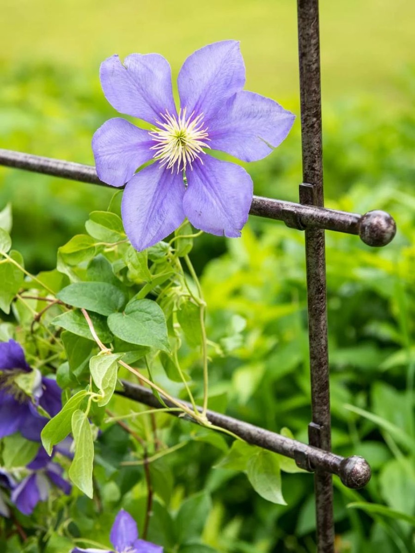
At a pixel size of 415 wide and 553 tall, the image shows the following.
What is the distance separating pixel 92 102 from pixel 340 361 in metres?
2.00

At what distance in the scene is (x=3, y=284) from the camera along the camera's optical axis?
67 cm

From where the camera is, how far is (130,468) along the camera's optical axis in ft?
2.77

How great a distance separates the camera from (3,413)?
0.73 meters

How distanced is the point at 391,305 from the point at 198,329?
2.56 ft

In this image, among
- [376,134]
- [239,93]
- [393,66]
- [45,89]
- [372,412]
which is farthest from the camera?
[393,66]

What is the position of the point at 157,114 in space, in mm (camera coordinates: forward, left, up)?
(587, 40, 131)

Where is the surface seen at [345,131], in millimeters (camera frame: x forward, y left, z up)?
(2584, -488, 512)

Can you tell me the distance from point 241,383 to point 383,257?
0.39m

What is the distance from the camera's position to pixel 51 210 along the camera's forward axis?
2.25 m

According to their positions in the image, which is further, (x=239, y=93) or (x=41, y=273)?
(x=41, y=273)

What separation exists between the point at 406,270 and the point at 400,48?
432cm

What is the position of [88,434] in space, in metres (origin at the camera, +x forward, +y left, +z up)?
(0.54, 0.09, -0.12)

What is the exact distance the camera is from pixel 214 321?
144cm

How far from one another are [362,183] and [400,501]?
1.41 meters

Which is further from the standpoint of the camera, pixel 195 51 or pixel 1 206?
pixel 1 206

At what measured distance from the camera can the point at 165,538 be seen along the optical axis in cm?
85

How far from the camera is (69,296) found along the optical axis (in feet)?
2.02

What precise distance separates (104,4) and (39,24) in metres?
0.76

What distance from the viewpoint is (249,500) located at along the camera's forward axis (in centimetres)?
140

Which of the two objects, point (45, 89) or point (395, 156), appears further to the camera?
point (45, 89)

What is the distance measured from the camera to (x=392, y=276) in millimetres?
1334

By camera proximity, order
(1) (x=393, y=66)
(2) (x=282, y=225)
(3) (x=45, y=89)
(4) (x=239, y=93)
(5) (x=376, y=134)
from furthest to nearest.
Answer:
(1) (x=393, y=66) > (3) (x=45, y=89) > (5) (x=376, y=134) > (2) (x=282, y=225) > (4) (x=239, y=93)
